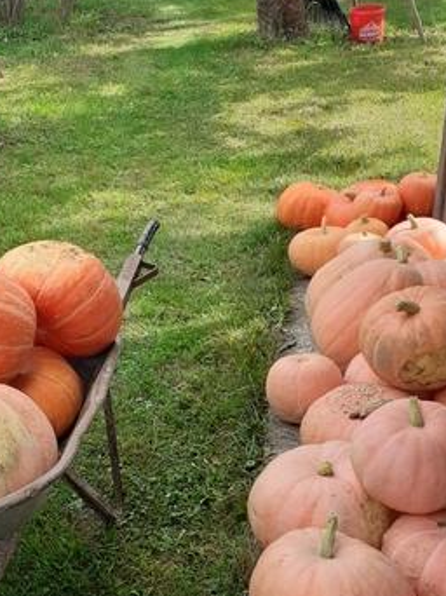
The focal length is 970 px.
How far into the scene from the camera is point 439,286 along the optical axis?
3.18 m

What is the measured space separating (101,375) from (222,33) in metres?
8.80

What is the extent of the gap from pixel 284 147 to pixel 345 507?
470 cm

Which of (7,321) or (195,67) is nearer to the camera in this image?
(7,321)

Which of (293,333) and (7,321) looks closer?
(7,321)

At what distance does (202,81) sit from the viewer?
8.72m

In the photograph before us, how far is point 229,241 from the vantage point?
5.13m

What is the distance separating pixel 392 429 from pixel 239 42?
8200 mm

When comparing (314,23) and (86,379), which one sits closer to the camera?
(86,379)

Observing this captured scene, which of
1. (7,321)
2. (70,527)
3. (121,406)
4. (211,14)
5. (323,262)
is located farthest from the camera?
(211,14)

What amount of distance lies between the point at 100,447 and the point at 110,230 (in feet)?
7.03

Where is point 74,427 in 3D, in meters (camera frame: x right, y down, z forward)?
(-0.34, 0.30, 2.19)

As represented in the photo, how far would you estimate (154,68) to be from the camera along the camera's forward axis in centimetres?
928

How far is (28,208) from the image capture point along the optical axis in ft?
18.4

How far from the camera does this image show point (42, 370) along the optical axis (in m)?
2.39

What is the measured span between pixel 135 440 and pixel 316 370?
2.28 feet

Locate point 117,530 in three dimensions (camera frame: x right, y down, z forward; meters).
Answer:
(-0.32, 0.71, 2.89)

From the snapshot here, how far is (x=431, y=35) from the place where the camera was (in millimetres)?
10176

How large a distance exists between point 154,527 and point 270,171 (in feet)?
12.2

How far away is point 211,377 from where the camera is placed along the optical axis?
12.3 ft

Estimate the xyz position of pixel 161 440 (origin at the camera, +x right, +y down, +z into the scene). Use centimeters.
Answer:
(-22, 50, 335)

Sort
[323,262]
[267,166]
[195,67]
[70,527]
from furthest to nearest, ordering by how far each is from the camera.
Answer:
[195,67], [267,166], [323,262], [70,527]

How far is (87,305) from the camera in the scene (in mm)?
2446
